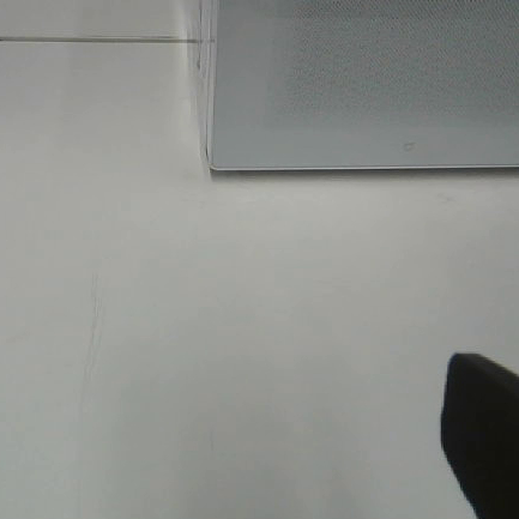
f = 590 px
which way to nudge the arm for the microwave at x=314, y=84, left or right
Hmm, right.
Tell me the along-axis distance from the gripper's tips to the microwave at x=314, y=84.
Roughly 39.8 centimetres ahead of the tips.
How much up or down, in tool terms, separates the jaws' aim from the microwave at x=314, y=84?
The microwave at x=314, y=84 is 3.6 centimetres up.
